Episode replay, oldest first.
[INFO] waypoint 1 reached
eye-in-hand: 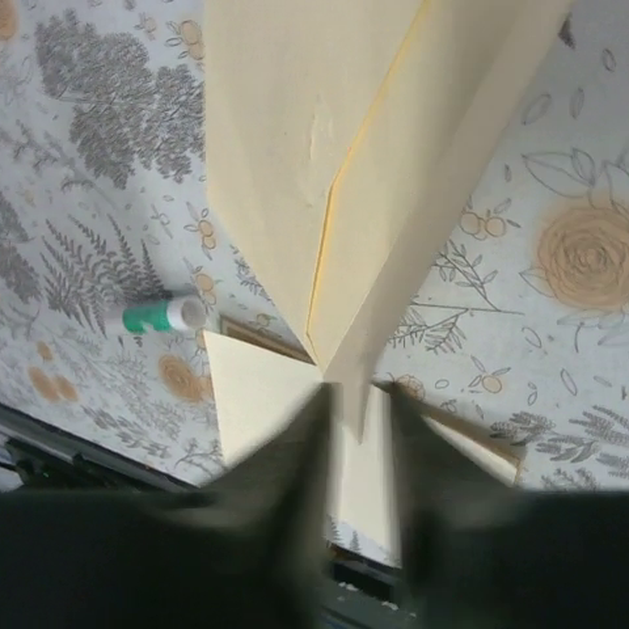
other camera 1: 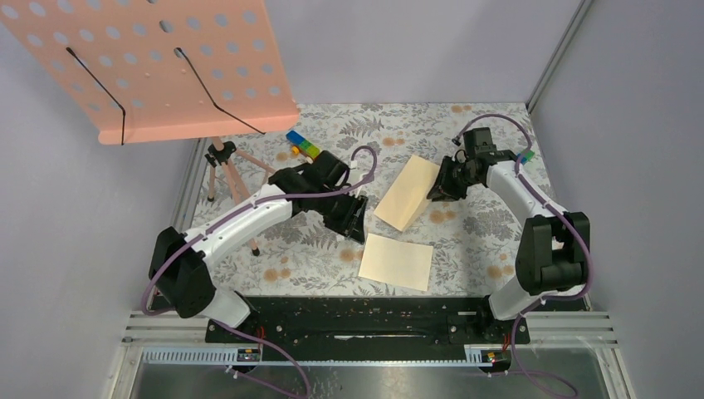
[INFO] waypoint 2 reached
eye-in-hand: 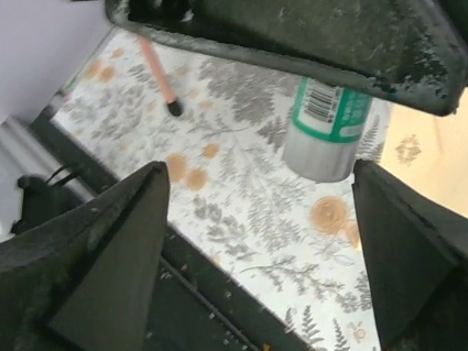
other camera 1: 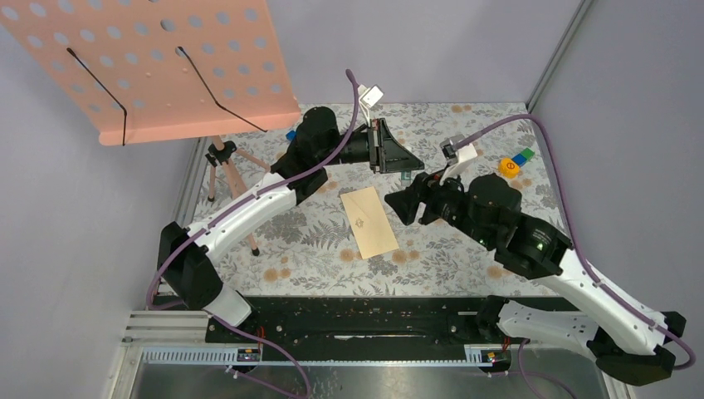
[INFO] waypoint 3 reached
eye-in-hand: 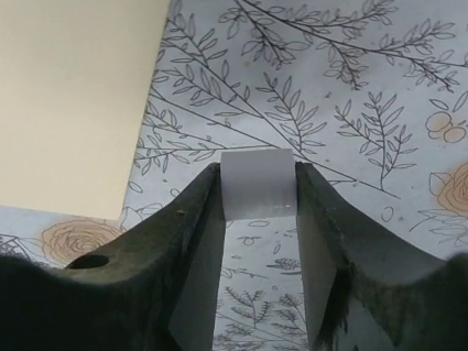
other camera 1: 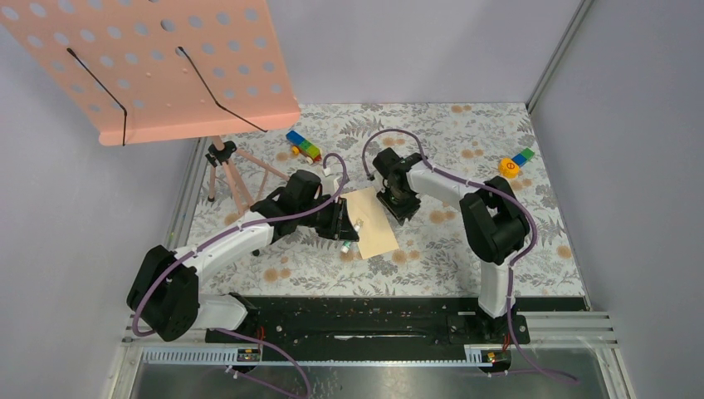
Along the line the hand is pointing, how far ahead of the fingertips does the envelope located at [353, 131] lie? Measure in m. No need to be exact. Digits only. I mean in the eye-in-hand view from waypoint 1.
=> 0.12
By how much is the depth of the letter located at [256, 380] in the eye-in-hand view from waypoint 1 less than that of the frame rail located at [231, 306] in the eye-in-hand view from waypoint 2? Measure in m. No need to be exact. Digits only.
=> 0.15
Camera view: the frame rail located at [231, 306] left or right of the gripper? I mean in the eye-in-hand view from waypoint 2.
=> left
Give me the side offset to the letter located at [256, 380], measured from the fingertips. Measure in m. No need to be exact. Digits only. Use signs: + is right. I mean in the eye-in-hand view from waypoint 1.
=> -0.06
